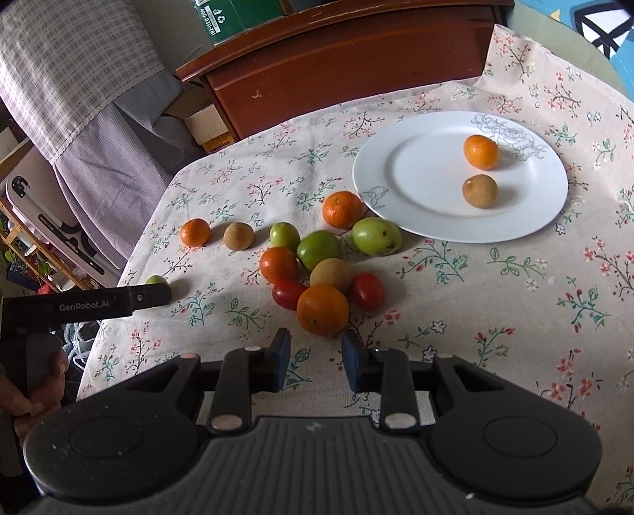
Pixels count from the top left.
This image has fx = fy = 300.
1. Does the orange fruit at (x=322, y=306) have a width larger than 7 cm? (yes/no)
No
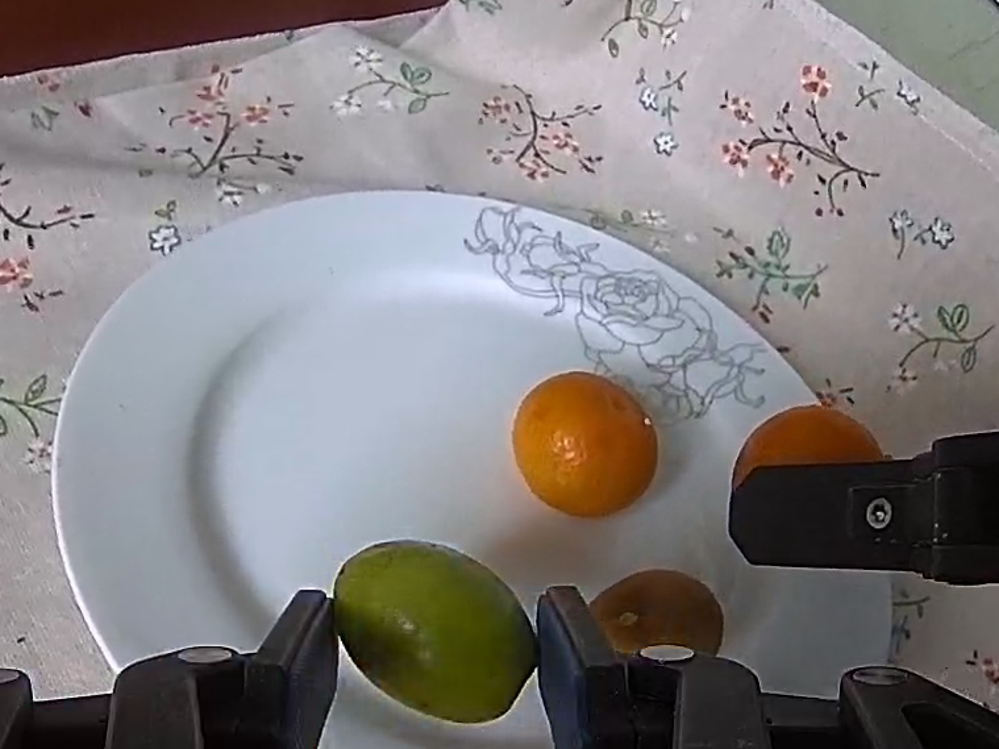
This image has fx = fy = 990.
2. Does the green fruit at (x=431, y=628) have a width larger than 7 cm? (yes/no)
No
